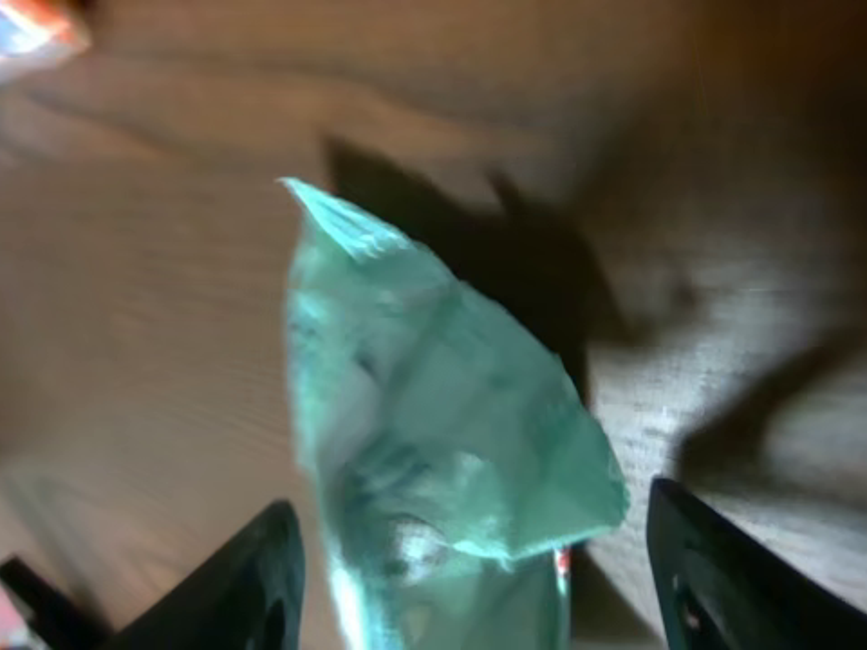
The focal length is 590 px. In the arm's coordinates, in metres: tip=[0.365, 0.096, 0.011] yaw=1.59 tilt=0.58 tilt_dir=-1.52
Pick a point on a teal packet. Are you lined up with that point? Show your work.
Teal packet: pixel (454, 454)
Spot straight below the gripper: (454, 537)
Error right in the picture ≈ -0.001 m
Error up in the picture ≈ 0.016 m
Picture right, in the arm's axes = (cos(yaw), sin(yaw)) = (cos(1.59), sin(1.59)) = (-0.019, 1.000)
Picture up, in the arm's axes = (-sin(yaw), cos(yaw)) = (-1.000, -0.019)
Move = error right × picture right + error up × picture up = -0.001 × (-0.019, 1.000) + 0.016 × (-1.000, -0.019) = (-0.016, -0.001) m
Target = tip + move = (0.365, 0.096) + (-0.016, -0.001) = (0.349, 0.095) m
Distance to move = √((-0.016)² + (-0.001)²) = 0.016 m
Lined up (within 0.02 m)? 0.016 < 0.02, so yes
